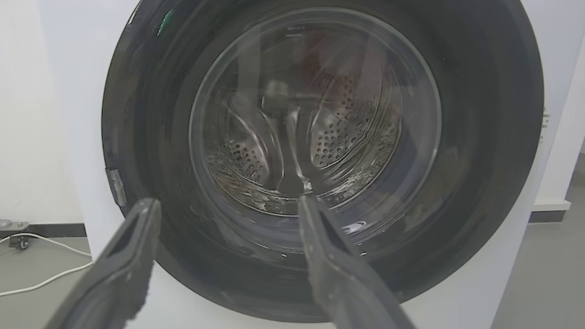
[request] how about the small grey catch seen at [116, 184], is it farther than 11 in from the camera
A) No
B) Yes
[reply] B
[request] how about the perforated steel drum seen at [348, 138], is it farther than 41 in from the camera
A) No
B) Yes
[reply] A
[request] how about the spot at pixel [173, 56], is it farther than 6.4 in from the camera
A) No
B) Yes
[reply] B
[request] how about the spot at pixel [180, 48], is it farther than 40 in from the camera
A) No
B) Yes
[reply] A
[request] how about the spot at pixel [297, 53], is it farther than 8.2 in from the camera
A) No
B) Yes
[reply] B
